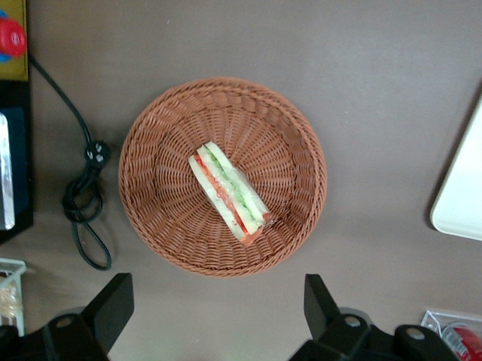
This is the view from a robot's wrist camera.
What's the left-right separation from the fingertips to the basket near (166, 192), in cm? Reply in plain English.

With respect to the gripper tips, the lateral displacement of the basket near (166, 192) is 10.7 centimetres to the left.

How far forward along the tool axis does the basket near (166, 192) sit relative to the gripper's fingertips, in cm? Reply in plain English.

Along the gripper's pointing direction, the basket near (166, 192) lies ahead of the fingertips by 29.9 centimetres.

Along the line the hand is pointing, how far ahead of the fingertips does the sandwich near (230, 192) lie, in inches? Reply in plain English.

Along the tool axis, the sandwich near (230, 192) sits beyond the tool tip by 8.4 inches.

